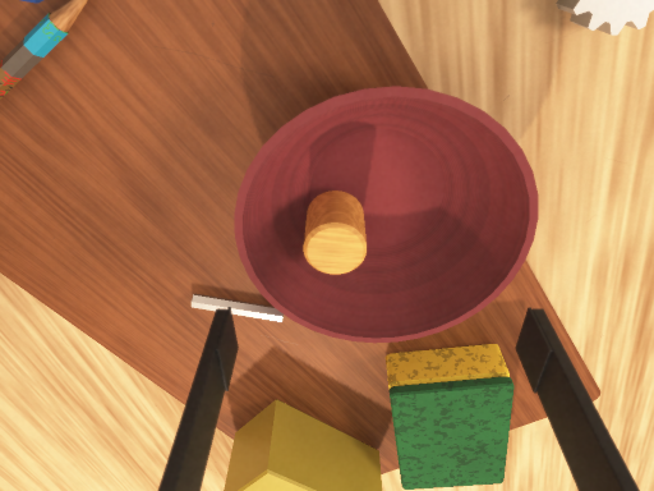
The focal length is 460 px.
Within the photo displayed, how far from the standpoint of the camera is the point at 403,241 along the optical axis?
0.21 metres

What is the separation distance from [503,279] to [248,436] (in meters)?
0.19

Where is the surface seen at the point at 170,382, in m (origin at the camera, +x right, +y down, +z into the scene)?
(-0.094, 0.082, 0.273)

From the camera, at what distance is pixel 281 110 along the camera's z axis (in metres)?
0.18

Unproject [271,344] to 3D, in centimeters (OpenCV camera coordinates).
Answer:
(-3.1, 5.5, 25.3)

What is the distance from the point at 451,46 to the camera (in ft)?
0.54

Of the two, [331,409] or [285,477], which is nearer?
[285,477]

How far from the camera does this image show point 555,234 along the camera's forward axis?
0.686 feet

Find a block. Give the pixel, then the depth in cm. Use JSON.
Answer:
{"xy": [299, 455], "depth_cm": 26.2}

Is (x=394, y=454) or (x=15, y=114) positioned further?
(x=394, y=454)

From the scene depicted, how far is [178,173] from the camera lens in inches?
7.63

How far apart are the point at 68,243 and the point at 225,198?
8.2 centimetres

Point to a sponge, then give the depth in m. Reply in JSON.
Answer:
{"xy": [450, 416], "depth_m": 0.240}

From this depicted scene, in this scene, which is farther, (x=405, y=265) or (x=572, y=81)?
(x=405, y=265)

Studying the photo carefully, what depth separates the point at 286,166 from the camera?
174 millimetres

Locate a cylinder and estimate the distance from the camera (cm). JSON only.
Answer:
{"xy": [335, 233], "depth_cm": 16.8}

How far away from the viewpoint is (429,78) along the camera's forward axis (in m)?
0.17

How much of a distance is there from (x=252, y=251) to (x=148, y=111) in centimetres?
6.9

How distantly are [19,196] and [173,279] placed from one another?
7.5 centimetres

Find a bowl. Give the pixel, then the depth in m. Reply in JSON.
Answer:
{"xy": [413, 201], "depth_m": 0.195}

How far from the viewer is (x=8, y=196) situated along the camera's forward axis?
202 mm
